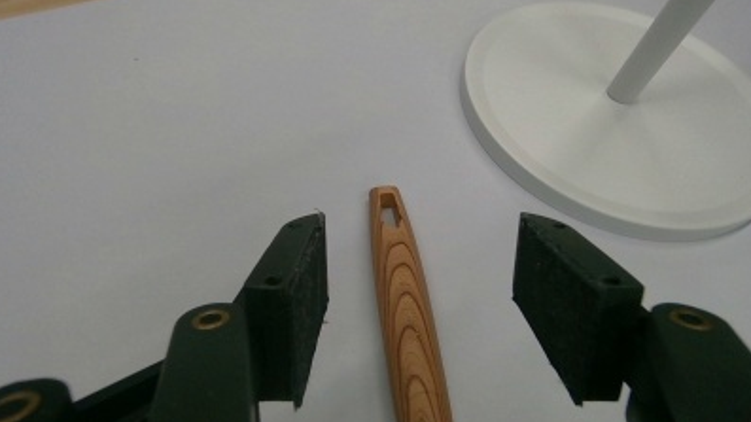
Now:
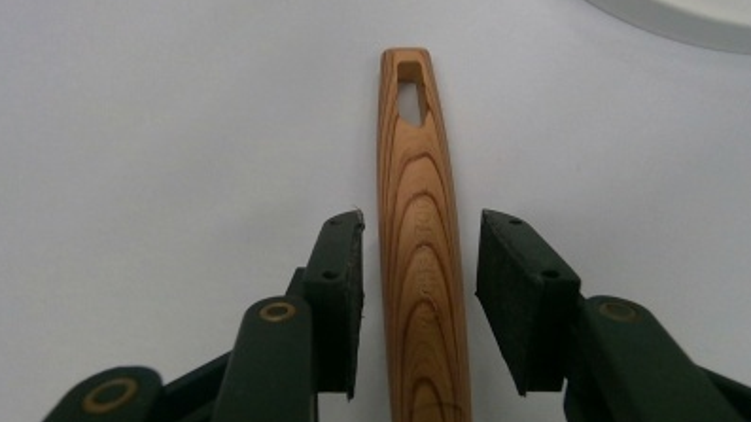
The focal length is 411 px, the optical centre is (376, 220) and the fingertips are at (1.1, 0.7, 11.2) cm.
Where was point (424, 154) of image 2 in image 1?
[401, 242]
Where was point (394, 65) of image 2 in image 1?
[378, 195]
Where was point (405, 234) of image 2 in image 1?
[394, 288]
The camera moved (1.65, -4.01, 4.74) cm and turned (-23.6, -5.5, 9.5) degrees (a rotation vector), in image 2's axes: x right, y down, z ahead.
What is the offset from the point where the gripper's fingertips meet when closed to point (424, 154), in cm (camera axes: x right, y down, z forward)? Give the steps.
Same point in image 1: (401, 242)
Lens distortion: small
Without the rotation = (401, 242) rotated by (23.6, 5.5, -9.5) degrees = (433, 57)
Shift in y = 57 - 154 = -97 px
Pixels from centre = 57 - 220 = -163 px
Depth = (focal length * move down - pixels from centre * move ahead) / shift = (411 * (-4.01) - (-163) * 4.74) / (-97) = (-1648.11 - (-772.62)) / (-97) = -875.49 / (-97) = 9.0 cm
Right of the camera = (x - centre x) * depth / focal length = (424 - 376) * 9.0 / 411 = 1.1 cm
Down from the camera = (y - centre y) * depth / focal length = (154 - 220) * 9.0 / 411 = -1.4 cm
Offset = (right, down, depth) - fingertips = (1.1, -1.4, 9.0) - (1.1, 0.7, 11.2) = (0.0, -2.1, -2.2) cm
Between the fingers? no
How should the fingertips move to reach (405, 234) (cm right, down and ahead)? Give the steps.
Same point in image 1: (394, 288)
Lens distortion: small
Without the rotation = (394, 288) rotated by (23.6, 5.5, -9.5) degrees = (432, 109)
Shift in y = 109 - 234 = -125 px
Pixels from centre = 109 - 220 = -111 px
Depth = (focal length * move down - pixels from centre * move ahead) / shift = (411 * (-4.01) - (-111) * 4.74) / (-125) = (-1648.11 - (-526.14)) / (-125) = -1121.97 / (-125) = 9.0 cm
Right of the camera = (x - centre x) * depth / focal length = (405 - 376) * 9.0 / 411 = 0.6 cm
Down from the camera = (y - centre y) * depth / focal length = (234 - 220) * 9.0 / 411 = 0.3 cm
Offset = (right, down, depth) - fingertips = (0.6, 0.3, 9.0) - (1.1, 0.7, 11.2) = (-0.5, -0.4, -2.2) cm
Between the fingers? maybe
